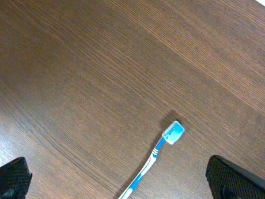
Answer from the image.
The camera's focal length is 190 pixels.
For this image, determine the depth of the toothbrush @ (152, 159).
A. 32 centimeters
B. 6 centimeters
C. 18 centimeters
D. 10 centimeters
A
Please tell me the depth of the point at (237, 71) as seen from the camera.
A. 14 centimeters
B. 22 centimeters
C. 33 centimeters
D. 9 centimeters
C
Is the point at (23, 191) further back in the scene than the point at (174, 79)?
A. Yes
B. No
B
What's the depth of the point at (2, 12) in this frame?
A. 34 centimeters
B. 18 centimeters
A
